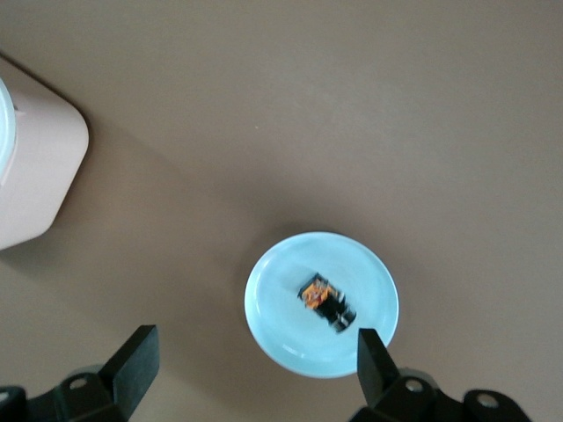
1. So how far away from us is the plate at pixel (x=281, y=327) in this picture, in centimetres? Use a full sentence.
Measured from the camera, the plate at pixel (x=281, y=327) is 43.0 centimeters away.
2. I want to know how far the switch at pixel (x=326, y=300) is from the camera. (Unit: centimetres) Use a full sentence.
The camera depth at the switch at pixel (x=326, y=300) is 39.7 centimeters.
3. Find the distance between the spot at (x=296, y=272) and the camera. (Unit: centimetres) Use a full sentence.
Along the camera's viewing axis, the spot at (x=296, y=272) is 41.7 centimeters out.
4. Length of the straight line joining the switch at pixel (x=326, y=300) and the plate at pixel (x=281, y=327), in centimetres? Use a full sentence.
The switch at pixel (x=326, y=300) and the plate at pixel (x=281, y=327) are 7.6 centimeters apart.
